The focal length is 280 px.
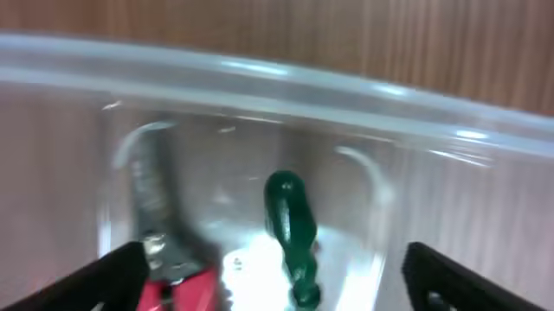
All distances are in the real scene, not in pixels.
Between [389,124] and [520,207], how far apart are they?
3.29 inches

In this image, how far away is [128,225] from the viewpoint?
16.0cm

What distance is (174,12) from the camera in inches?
5.30

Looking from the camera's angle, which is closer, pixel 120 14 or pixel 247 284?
pixel 120 14

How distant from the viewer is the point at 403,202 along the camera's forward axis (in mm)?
149

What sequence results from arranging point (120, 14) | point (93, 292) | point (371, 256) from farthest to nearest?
point (371, 256), point (120, 14), point (93, 292)

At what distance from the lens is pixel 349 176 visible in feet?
0.484

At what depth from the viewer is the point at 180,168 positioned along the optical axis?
151 millimetres

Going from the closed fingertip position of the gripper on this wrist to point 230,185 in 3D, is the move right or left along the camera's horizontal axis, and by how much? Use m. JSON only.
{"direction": "left", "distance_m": 0.024}

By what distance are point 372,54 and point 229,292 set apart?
0.501ft

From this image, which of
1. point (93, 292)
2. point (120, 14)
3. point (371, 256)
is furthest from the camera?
point (371, 256)

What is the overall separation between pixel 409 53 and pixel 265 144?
0.271 feet

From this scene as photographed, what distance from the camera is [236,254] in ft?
0.526

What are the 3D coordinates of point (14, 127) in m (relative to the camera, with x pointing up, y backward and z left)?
(0.016, -0.151, 0.143)

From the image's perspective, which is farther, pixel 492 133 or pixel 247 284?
pixel 247 284

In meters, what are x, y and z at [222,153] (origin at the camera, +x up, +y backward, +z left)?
(0.002, -0.148, 0.029)

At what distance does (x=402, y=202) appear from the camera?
14.9cm

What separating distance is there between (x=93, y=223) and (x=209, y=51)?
11.8cm

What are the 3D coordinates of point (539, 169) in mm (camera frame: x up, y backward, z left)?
(-7, -141, -133)

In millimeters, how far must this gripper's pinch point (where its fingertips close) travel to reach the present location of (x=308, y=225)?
50

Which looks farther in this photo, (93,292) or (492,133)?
(492,133)

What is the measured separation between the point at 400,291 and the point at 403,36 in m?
0.138

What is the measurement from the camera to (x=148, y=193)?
0.510ft

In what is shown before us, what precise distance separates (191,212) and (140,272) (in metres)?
0.065

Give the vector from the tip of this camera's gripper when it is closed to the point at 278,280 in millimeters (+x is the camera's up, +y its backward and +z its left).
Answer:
(-38, -68, -1)

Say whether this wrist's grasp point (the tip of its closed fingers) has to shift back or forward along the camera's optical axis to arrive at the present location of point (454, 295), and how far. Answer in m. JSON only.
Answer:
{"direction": "back", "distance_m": 0.026}

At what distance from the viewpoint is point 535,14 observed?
12.6 centimetres
